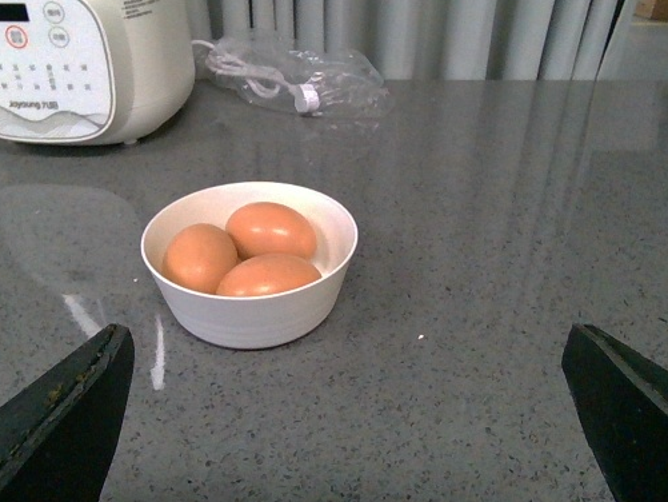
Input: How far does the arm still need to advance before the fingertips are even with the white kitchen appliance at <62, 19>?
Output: Depth-wise, along the approach, the white kitchen appliance at <62, 19> lies in front of the fingers by 37 centimetres.
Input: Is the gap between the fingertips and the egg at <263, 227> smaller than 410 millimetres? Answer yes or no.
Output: yes
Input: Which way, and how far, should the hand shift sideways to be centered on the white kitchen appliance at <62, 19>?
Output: The arm's lateral step to align the jaws with the white kitchen appliance at <62, 19> is 20 centimetres to the left.
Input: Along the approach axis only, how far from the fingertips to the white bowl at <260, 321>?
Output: The approach-axis offset between the TCP and the white bowl at <260, 321> is 12 centimetres.
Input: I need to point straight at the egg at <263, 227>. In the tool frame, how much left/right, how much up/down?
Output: The in-plane displacement from the gripper axis to the egg at <263, 227> amounts to 3 centimetres to the left and 9 centimetres down.
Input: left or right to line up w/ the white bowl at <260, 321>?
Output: To grasp the white bowl at <260, 321>, the jaws have to slide left.
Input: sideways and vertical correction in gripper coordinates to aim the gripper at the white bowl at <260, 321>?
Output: To line the gripper up with the white bowl at <260, 321> in its own frame, it should move 3 centimetres to the left and 10 centimetres down.
